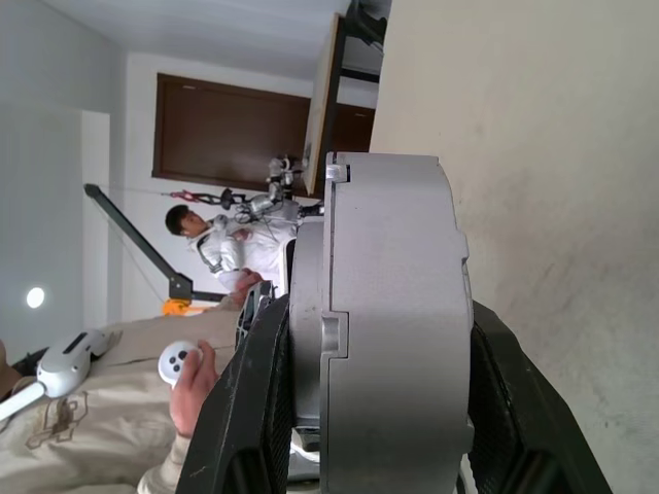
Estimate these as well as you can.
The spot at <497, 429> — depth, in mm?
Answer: 64
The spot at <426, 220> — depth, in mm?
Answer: 78
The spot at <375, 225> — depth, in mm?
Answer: 77
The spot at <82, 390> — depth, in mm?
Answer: 658
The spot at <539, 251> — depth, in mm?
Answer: 208
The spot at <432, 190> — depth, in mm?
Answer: 83
